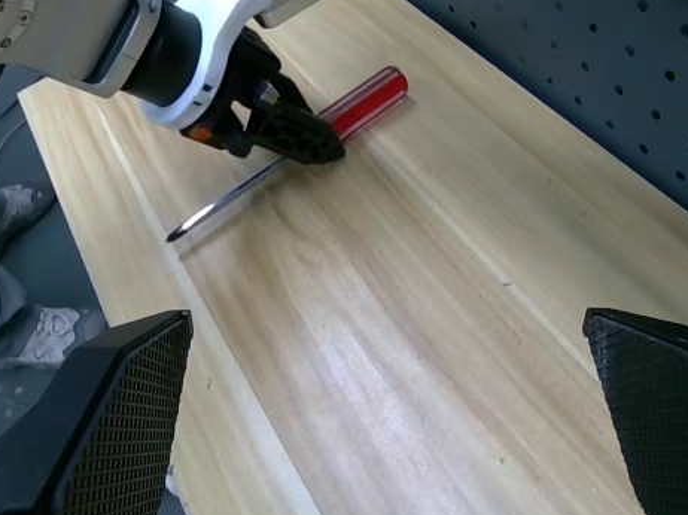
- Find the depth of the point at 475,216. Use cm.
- about 34.2 cm
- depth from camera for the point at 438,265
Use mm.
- about 327 mm
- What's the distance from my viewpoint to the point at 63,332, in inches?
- about 44.4 in
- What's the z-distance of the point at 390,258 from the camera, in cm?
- about 33.5 cm
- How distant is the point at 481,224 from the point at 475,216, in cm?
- about 0.6 cm
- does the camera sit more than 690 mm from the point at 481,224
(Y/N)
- N
